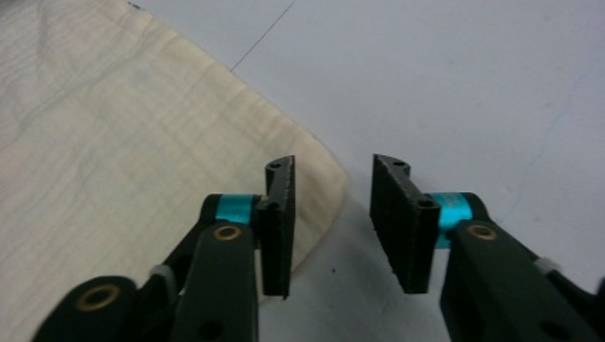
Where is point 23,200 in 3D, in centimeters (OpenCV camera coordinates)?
(-12.7, 1.4, 14.0)

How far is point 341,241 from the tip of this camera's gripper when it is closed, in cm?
1.9

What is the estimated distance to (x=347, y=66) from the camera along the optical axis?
0.139m

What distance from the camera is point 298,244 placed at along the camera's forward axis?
0.110 meters

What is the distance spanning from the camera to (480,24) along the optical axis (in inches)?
5.31

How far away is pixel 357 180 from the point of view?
116mm

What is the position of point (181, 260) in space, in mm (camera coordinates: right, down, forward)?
(-27, 20, 70)

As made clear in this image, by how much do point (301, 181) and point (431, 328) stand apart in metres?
0.064

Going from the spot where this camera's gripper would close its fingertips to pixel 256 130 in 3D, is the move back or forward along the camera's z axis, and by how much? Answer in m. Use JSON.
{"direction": "forward", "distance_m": 0.021}

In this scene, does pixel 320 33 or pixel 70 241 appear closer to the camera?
pixel 70 241

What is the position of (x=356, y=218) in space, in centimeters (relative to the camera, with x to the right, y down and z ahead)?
(1.9, 1.7, 11.1)

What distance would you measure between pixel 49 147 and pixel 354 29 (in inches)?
6.26

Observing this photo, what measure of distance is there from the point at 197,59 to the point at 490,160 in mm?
140

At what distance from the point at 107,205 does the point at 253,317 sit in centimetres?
11.2

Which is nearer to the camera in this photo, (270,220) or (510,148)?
(270,220)

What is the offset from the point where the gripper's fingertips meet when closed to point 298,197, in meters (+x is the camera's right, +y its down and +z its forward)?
(-0.010, 0.004, 0.005)

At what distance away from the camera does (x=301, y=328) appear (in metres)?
0.099

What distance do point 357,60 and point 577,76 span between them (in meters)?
0.084

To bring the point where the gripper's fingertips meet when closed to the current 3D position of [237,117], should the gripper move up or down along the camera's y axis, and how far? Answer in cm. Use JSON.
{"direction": "up", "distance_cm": 3.0}

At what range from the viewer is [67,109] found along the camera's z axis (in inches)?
6.28

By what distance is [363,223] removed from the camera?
0.359ft

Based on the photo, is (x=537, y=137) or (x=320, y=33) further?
(x=320, y=33)

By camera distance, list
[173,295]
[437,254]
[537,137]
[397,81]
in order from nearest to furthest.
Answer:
[173,295], [437,254], [537,137], [397,81]

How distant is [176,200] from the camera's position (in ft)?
0.414

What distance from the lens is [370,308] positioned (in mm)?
98

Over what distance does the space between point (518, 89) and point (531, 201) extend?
4.6 centimetres

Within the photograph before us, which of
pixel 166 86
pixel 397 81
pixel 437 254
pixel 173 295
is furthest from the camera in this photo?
pixel 166 86
